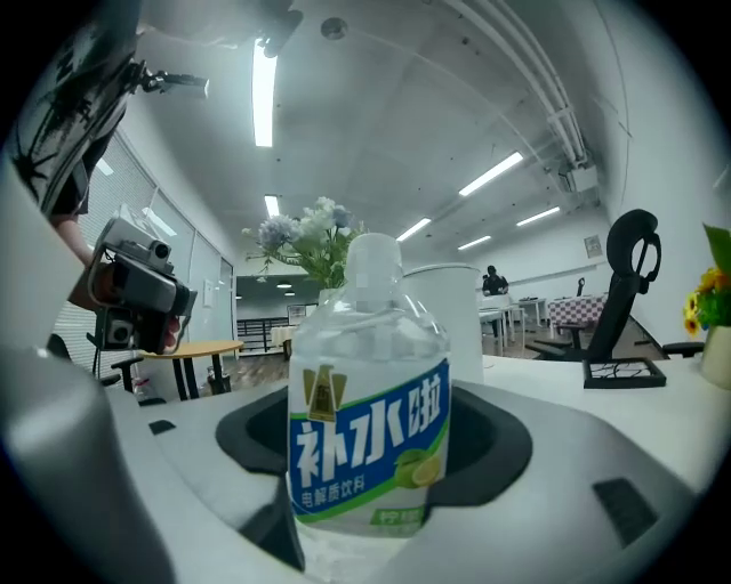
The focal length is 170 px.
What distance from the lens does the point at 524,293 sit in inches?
184.11

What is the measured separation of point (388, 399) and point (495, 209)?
6122 millimetres

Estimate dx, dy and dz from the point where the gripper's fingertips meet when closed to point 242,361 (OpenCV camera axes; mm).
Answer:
(-3030, 1614, 3414)

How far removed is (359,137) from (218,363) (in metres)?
3.83

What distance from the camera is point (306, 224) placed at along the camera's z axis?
0.831 ft

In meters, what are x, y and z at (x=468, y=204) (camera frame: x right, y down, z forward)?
(2.814, -2.449, 4.086)

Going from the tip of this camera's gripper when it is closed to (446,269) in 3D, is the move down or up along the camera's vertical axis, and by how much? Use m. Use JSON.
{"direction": "up", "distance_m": 0.088}

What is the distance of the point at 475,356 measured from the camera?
9.56 inches

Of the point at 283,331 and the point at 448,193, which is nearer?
the point at 283,331

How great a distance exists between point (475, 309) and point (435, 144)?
142.42 inches

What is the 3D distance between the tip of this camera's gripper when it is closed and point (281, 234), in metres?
0.24

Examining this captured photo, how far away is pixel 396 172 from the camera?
3.20 m

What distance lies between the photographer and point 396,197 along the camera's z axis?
13.332ft

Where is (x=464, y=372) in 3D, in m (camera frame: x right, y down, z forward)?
(0.149, 0.123, 0.232)

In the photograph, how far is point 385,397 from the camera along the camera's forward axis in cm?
6.1

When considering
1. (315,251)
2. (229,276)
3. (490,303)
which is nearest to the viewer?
(315,251)

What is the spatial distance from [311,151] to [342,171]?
776mm

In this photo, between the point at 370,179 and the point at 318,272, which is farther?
the point at 370,179

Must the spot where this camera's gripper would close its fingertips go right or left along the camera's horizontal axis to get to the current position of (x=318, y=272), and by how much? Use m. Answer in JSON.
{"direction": "left", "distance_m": 0.080}

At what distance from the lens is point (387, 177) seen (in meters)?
3.33

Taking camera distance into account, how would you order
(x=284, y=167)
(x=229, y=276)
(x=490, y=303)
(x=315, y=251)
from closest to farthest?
(x=315, y=251) < (x=284, y=167) < (x=490, y=303) < (x=229, y=276)

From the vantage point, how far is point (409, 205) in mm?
4404

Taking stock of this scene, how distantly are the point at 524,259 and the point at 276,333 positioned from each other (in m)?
7.45

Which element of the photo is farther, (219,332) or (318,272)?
(219,332)

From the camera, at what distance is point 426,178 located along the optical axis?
10.967 feet

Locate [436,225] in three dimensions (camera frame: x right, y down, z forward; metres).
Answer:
(2.294, -2.234, 5.262)

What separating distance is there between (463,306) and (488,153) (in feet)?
13.59
